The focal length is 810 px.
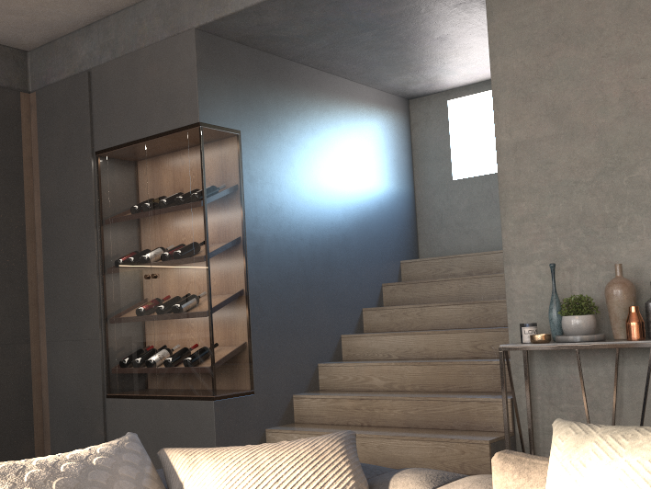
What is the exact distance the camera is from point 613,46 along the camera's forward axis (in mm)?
4075

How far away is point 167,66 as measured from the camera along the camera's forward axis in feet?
16.3

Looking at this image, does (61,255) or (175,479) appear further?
(61,255)

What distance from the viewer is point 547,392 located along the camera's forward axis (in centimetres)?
420

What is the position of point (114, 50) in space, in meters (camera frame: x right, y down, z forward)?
(-1.37, -1.26, 5.29)

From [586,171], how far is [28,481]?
127 inches

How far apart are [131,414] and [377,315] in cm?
186

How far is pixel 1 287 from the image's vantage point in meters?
5.49

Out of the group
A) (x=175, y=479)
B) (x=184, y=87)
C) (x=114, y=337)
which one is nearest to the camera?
(x=175, y=479)

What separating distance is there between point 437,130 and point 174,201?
8.36ft

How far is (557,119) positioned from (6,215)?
3.69m

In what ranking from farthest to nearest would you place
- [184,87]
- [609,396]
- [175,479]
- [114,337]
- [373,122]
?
[373,122] → [114,337] → [184,87] → [609,396] → [175,479]

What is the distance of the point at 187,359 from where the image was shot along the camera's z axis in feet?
15.7

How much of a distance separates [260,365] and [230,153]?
131 cm

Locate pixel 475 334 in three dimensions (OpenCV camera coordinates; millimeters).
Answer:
(931, 558, 5049)

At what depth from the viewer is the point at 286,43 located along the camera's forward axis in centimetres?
521

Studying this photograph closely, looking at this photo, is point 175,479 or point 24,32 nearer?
point 175,479

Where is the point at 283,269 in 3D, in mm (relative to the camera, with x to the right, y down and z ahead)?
(-274, 165, 5248)

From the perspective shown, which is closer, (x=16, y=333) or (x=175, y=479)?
(x=175, y=479)

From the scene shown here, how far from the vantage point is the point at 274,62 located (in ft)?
17.7

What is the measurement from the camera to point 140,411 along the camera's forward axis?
502 centimetres

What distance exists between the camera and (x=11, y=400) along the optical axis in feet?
17.9

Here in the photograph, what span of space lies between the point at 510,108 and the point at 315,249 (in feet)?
5.68
